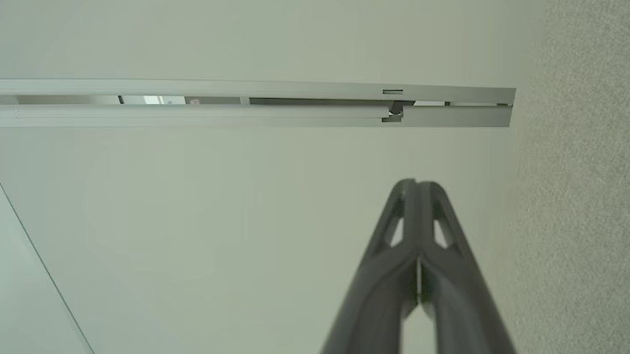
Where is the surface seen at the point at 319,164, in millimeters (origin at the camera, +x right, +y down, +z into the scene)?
(6, -16, 545)

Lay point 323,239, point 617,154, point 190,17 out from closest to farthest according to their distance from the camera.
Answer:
point 617,154
point 190,17
point 323,239

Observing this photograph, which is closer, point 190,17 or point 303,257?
point 190,17

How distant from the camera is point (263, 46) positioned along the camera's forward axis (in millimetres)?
472

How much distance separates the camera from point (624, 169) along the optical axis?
198 millimetres

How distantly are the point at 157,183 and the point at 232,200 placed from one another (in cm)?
9.5

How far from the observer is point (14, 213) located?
2.317 feet

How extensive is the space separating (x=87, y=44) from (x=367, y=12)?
0.302m

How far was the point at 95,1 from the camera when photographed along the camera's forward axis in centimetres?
47.2

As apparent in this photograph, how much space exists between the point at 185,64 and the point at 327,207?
24.2 centimetres

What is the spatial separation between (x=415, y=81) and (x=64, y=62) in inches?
15.21

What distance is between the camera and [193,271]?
66.1cm

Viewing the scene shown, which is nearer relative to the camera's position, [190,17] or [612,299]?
[612,299]

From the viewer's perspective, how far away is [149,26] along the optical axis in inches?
18.82

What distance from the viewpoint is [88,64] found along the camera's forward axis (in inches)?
20.05

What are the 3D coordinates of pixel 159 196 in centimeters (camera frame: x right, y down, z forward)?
(-19.6, 2.3, 59.7)

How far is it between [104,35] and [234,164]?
0.637 ft

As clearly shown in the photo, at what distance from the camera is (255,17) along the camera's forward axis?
0.458m

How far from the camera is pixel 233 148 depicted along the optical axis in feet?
1.791

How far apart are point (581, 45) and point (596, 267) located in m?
0.143

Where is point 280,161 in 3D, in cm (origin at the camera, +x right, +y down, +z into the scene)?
(-4.2, -2.1, 54.7)

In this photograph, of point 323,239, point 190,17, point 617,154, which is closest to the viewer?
point 617,154

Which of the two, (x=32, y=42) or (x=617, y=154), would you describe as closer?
(x=617, y=154)
